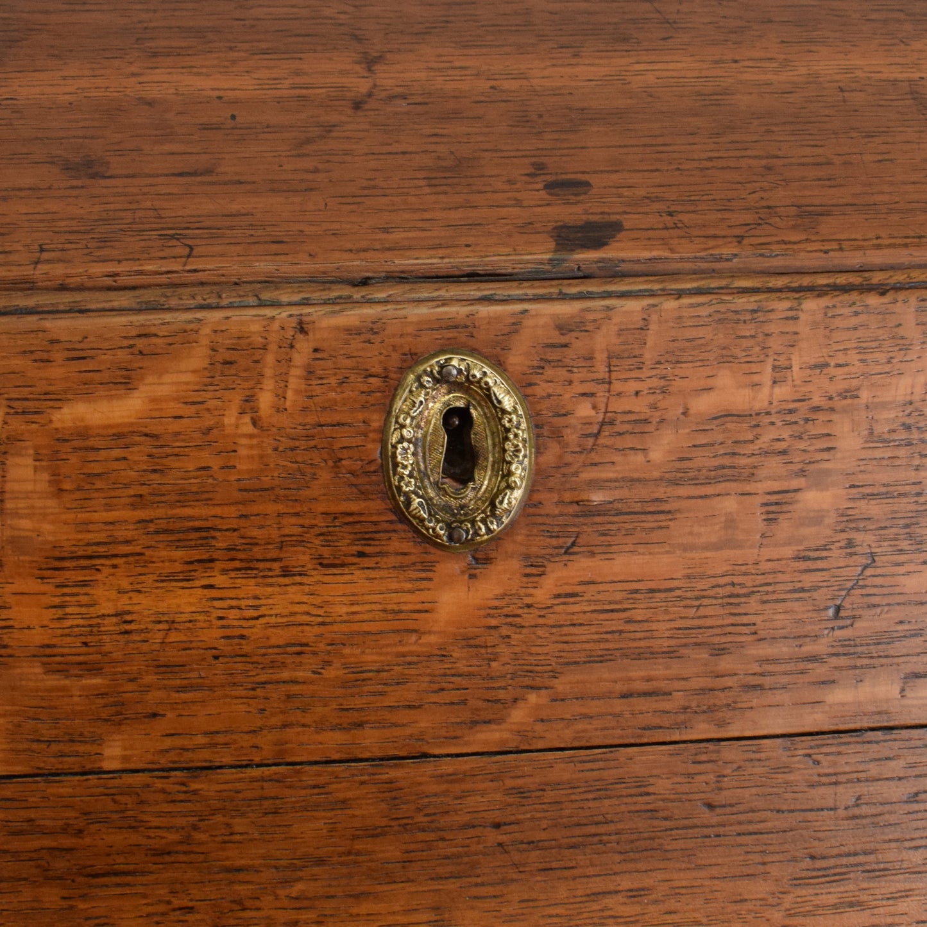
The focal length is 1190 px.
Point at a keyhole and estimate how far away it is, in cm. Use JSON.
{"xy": [458, 446], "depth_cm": 26.8}
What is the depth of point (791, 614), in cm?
26.8
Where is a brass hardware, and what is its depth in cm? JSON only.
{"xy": [457, 449], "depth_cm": 26.8}
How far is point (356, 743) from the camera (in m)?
0.264
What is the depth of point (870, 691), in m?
0.270
